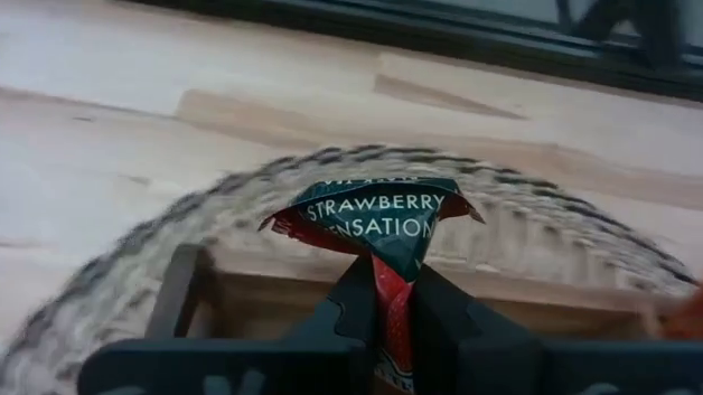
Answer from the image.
<question>between pixel 382,185 and pixel 484,142 which is further from camera
Use a full sentence.</question>
<answer>Between pixel 382,185 and pixel 484,142, the object deeper in the scene is pixel 484,142.</answer>
<question>So how far away from us is pixel 509,142 in this picture? Use a full sentence.</question>
<answer>The picture puts pixel 509,142 at a depth of 0.229 m.</answer>
<question>Is it pixel 439,345 or pixel 120,311 that's closer to the camera? Use a full sentence.</question>
<answer>Between pixel 439,345 and pixel 120,311, the lens is nearest to pixel 439,345.</answer>
<question>closer to camera: the red tea sachet @ 380,219 or pixel 552,95? Use a full sentence.</question>
<answer>In the depth comparison of the red tea sachet @ 380,219 and pixel 552,95, the closer one is the red tea sachet @ 380,219.</answer>
<question>What is the depth value of pixel 478,57? Use a full sentence.</question>
<answer>The range from the camera to pixel 478,57 is 0.263 m.</answer>
